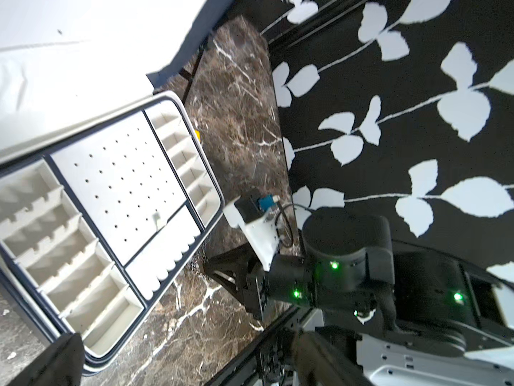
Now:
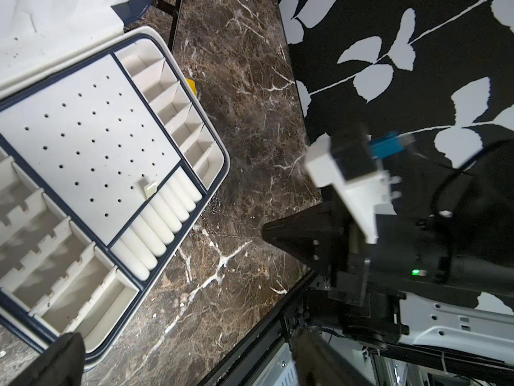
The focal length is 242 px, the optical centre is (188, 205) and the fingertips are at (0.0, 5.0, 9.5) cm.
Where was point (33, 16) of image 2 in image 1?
[95, 83]
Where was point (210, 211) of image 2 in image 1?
[203, 246]
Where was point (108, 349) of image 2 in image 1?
[113, 357]
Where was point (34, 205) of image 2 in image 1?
[72, 226]
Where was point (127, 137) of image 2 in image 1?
[147, 178]
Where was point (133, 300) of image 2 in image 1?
[137, 316]
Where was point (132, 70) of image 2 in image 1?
[156, 124]
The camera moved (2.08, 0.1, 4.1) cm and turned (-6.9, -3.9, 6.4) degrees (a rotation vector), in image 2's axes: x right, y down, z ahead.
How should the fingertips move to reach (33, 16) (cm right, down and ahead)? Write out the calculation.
In image 1: (95, 83)
Lens distortion: small
With the camera's turn undone = (95, 83) rotated by (6.9, 3.9, -6.4) degrees = (93, 59)
Disparity in x = 93 - 33 = 60 px
Pixels from centre = 93 - 188 = -95 px
Depth = (focal length × move right - pixels from centre × move ahead) / disparity = (242 × 2.08 - (-95) × 4.1) / 60 = (503.36 - (-389.5)) / 60 = 892.86 / 60 = 14.9 cm
Right of the camera ≈ -9.6 cm
Down from the camera ≈ -10.9 cm
Offset = (right, down, depth) - fingertips = (-9.6, -10.9, 14.9) - (0.0, 5.0, 9.5) = (-9.6, -15.9, 5.4) cm
Between the fingers? no
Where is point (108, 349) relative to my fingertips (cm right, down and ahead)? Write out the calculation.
In image 1: (113, 357)
Lens distortion: small
With the camera's turn undone = (113, 357) rotated by (6.9, 3.9, -6.4) degrees = (149, 323)
Disparity in x = 149 - 108 = 41 px
Pixels from centre = 149 - 188 = -39 px
Depth = (focal length × move right - pixels from centre × move ahead) / disparity = (242 × 2.08 - (-39) × 4.1) / 41 = (503.36 - (-159.9)) / 41 = 663.26 / 41 = 16.2 cm
Right of the camera ≈ -5.4 cm
Down from the camera ≈ 9.0 cm
Offset = (right, down, depth) - fingertips = (-5.4, 9.0, 16.2) - (0.0, 5.0, 9.5) = (-5.4, 4.0, 6.7) cm
Between the fingers? no
